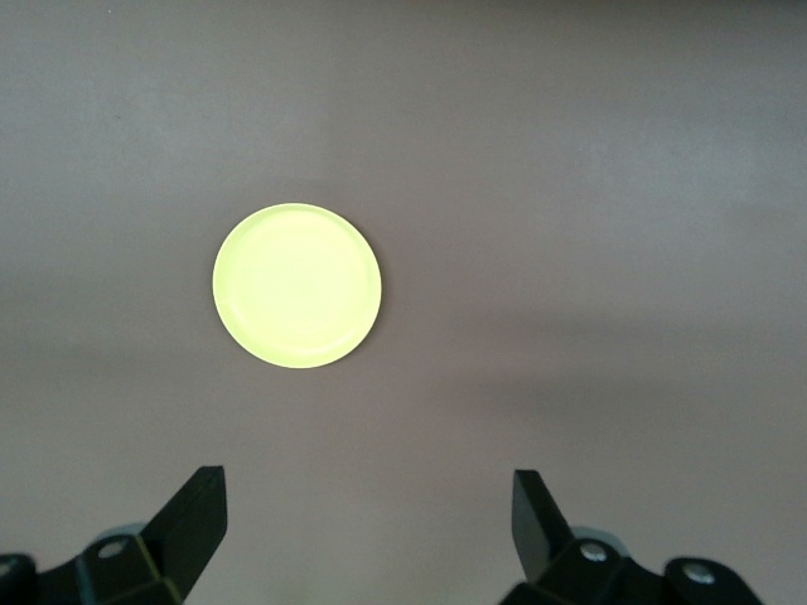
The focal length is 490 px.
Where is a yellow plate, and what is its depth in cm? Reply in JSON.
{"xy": [295, 271], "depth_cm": 55.0}
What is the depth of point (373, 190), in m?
0.540
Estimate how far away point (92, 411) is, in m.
0.575
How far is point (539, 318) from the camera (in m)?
0.576
